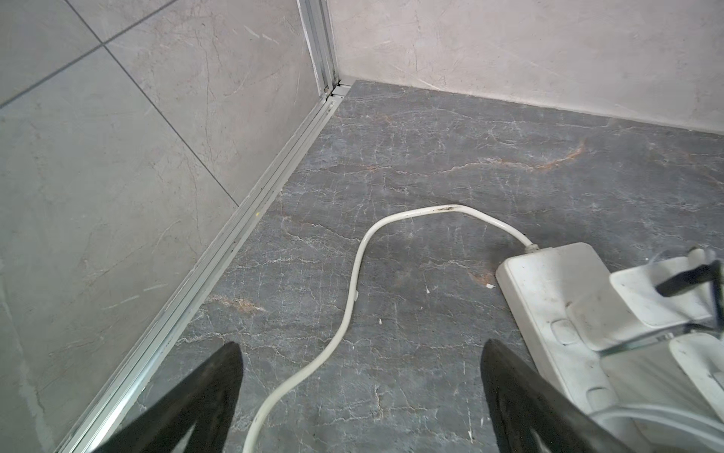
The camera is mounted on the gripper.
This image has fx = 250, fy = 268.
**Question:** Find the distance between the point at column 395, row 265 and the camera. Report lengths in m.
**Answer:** 0.264 metres

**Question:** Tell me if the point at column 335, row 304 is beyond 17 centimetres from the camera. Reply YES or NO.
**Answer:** YES

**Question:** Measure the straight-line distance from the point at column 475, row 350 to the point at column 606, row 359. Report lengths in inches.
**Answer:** 3.4 inches

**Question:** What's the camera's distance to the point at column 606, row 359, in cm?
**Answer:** 17.8 centimetres

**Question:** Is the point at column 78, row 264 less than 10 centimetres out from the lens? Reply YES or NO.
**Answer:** NO

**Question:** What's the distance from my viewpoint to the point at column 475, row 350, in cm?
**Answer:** 21.8 centimetres

